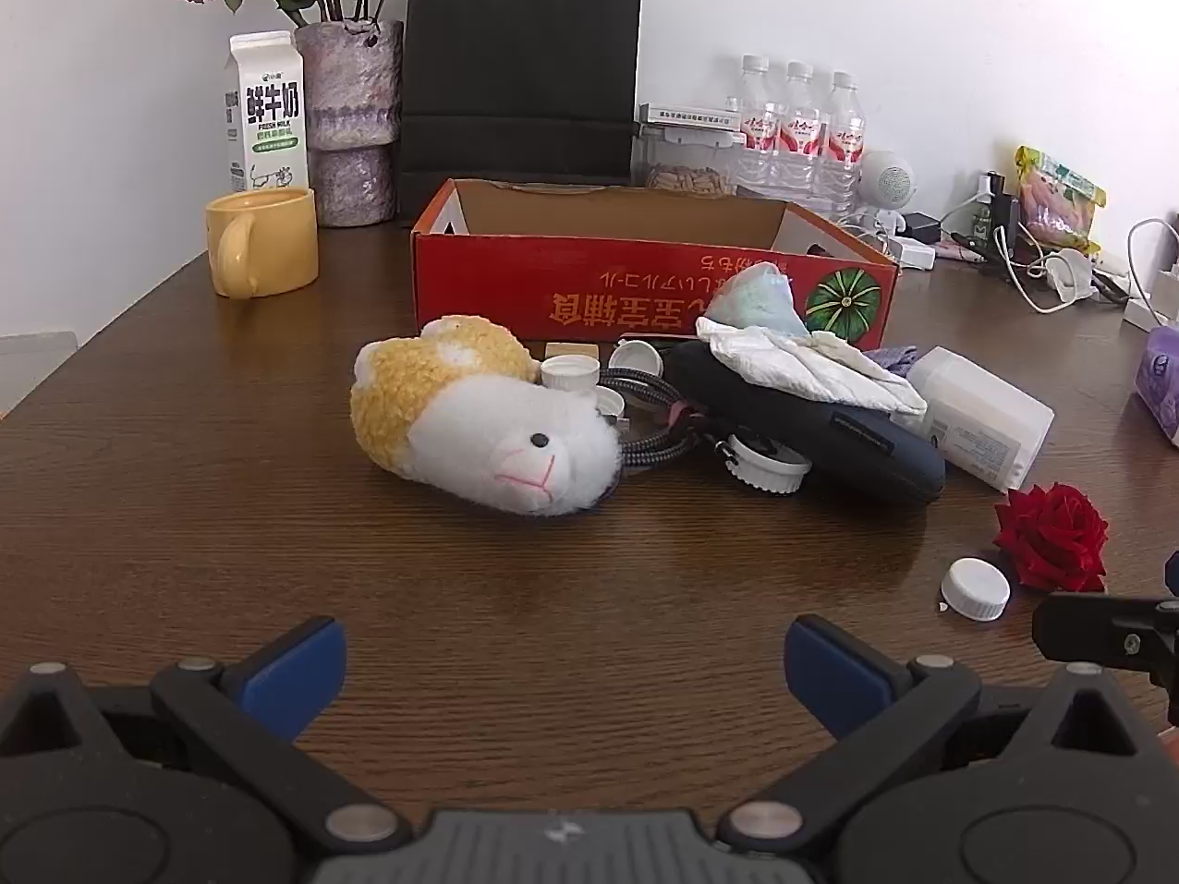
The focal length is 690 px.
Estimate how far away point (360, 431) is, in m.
0.28
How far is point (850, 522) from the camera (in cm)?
28.8
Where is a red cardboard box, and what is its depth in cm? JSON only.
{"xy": [552, 261], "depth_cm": 41.1}
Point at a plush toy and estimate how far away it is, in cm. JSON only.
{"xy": [449, 407], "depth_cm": 26.2}
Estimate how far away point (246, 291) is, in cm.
47.1
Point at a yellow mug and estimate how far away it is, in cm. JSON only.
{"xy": [264, 233], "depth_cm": 48.3}
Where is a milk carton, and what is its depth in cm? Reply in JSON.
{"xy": [264, 70], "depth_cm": 57.6}
